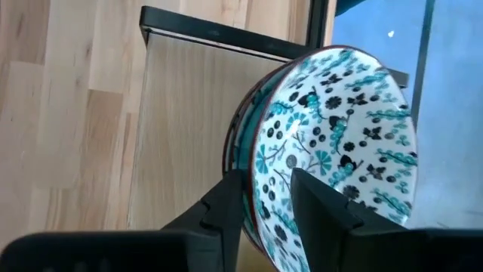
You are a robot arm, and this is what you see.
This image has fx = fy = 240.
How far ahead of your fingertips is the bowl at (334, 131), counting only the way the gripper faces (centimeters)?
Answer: 5.4
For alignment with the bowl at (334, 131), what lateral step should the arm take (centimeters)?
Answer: right by 4.7
